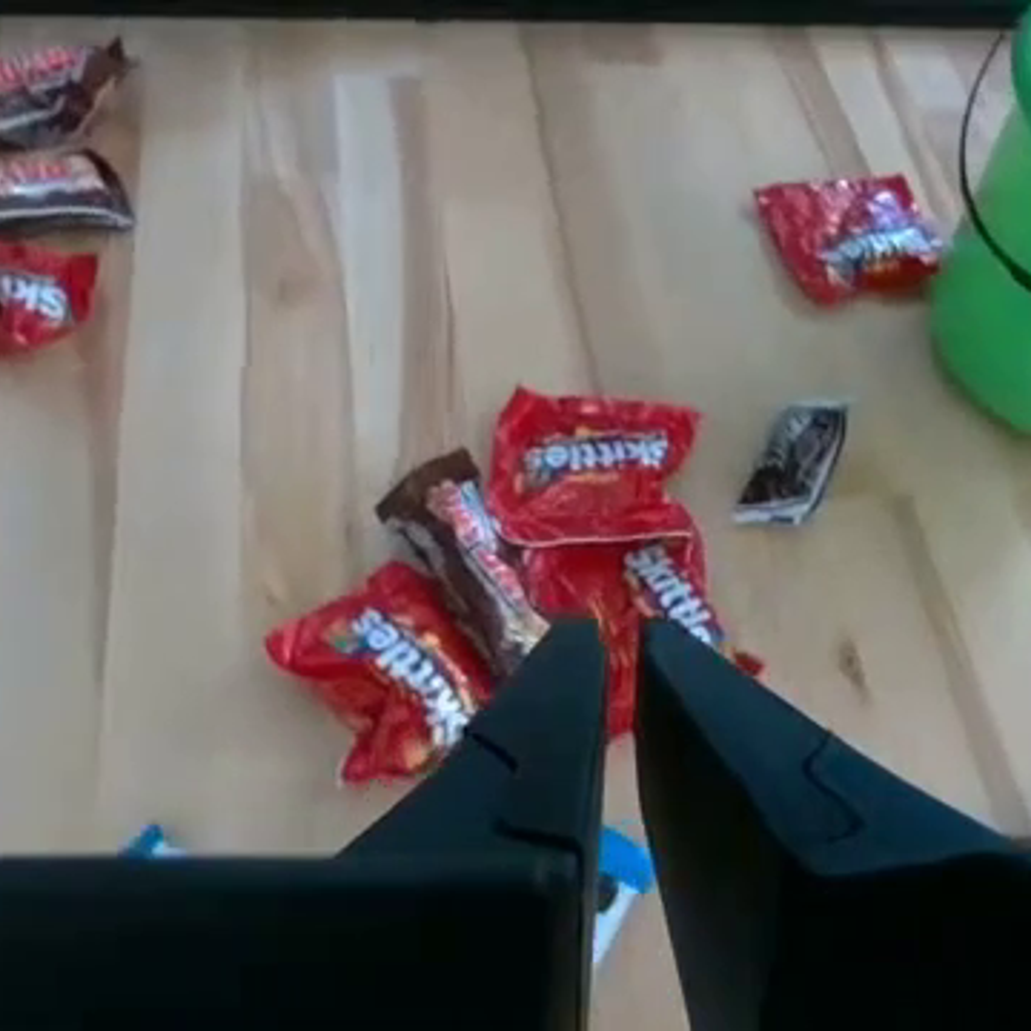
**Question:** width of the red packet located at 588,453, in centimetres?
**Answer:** ~6.4 centimetres

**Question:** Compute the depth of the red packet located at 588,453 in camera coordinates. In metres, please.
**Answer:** ~0.349 metres

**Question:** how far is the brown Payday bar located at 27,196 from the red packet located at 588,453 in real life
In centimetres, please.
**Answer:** ~25.1 centimetres

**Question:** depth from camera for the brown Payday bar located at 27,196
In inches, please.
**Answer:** ~14.7 inches

